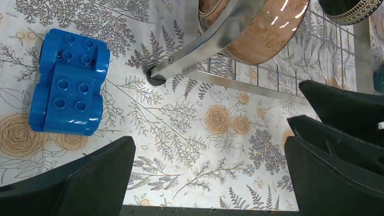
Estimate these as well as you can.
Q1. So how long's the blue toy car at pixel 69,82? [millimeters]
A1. 93 mm

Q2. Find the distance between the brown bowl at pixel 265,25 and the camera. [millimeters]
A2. 224 mm

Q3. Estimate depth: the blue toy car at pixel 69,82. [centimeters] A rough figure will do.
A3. 22 cm

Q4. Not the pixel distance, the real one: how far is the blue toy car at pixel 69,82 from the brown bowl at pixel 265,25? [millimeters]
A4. 176 mm

